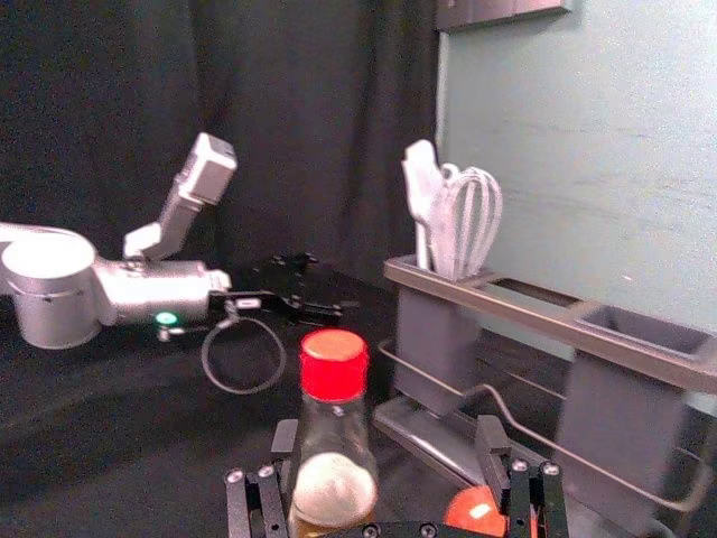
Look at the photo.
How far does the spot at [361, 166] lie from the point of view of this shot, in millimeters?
922
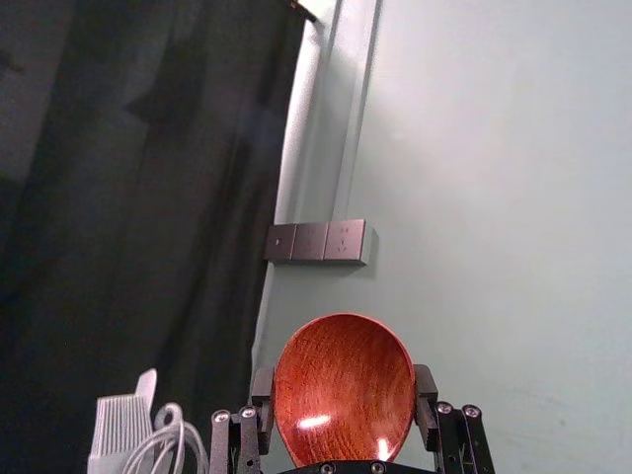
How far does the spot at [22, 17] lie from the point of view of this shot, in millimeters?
670
